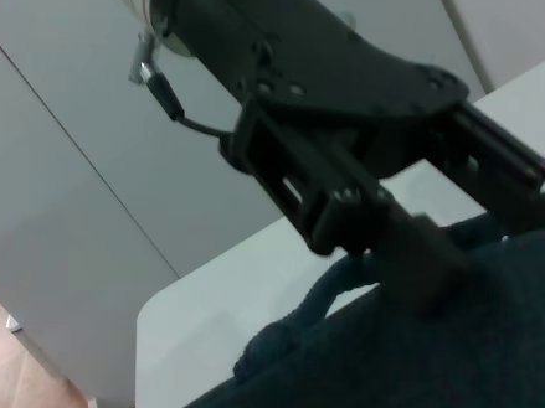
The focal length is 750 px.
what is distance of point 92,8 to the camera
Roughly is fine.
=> around 1.3 m
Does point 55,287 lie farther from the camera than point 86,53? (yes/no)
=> yes
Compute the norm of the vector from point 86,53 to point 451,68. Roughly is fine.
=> around 0.7 m
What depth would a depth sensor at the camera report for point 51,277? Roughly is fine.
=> around 1.6 m
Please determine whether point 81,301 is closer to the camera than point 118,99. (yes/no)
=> no
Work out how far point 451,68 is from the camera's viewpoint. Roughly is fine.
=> around 1.5 m
